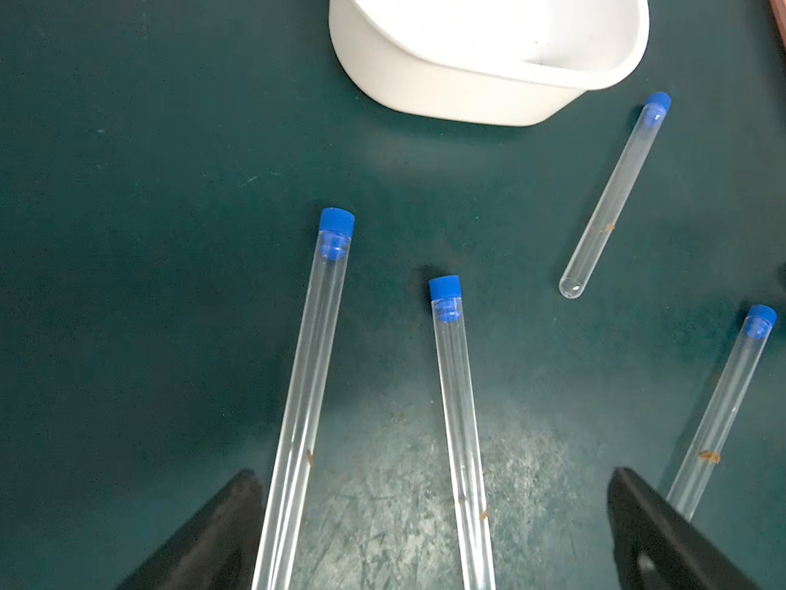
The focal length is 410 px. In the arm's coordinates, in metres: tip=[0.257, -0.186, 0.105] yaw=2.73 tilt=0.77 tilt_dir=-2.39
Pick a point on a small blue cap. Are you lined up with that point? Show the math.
Small blue cap: pixel (337, 220)
Spot straight below the gripper: (356, 436)
Error right in the picture ~ -0.014 m
Error up in the picture ~ 0.090 m
Picture right, in the arm's axes = (cos(yaw), sin(yaw)) = (cos(2.73), sin(2.73)) = (-0.916, 0.400)
Picture up, in the arm's axes = (-sin(yaw), cos(yaw)) = (-0.400, -0.916)
Move = error right * picture right + error up * picture up = -0.014 * (-0.916, 0.400) + 0.090 * (-0.400, -0.916) = (-0.023, -0.088) m
Goal = tip + move = (0.257, -0.186) + (-0.023, -0.088) = (0.234, -0.274) m
Length of the move = sqrt((-0.023)**2 + (-0.088)**2) = 0.091 m
Lined up (within 0.02 m)? 0.091 >= 0.02, so no
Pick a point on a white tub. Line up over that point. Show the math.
White tub: pixel (485, 20)
Spot straight below the gripper: (356, 436)
Error right in the picture ~ 0.071 m
Error up in the picture ~ 0.225 m
Picture right, in the arm's axes = (cos(yaw), sin(yaw)) = (cos(2.73), sin(2.73)) = (-0.916, 0.400)
Picture up, in the arm's axes = (-sin(yaw), cos(yaw)) = (-0.400, -0.916)
Move = error right * picture right + error up * picture up = 0.071 * (-0.916, 0.400) + 0.225 * (-0.400, -0.916) = (-0.155, -0.178) m
Goal = tip + move = (0.257, -0.186) + (-0.155, -0.178) = (0.102, -0.364) m
Length of the move = sqrt((-0.155)**2 + (-0.178)**2) = 0.236 m
Lined up before the move (within 0.02 m)? 0.236 >= 0.02, so no
